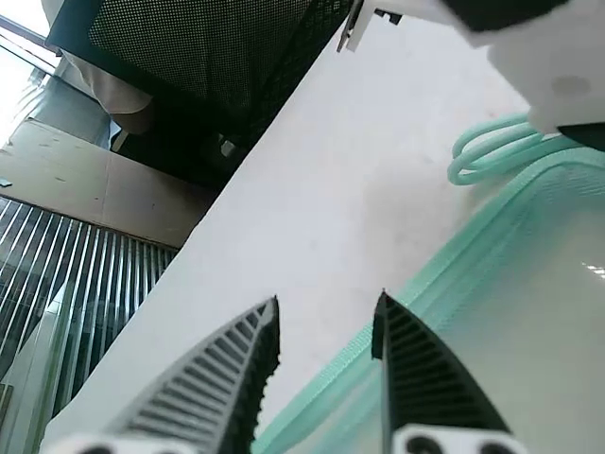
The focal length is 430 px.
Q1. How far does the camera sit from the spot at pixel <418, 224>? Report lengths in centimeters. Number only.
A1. 24.7

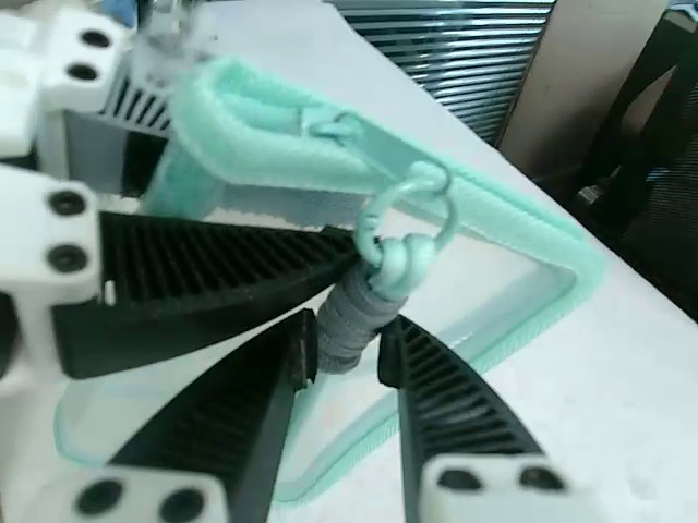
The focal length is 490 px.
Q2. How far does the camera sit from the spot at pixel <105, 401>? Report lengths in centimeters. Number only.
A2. 27.2

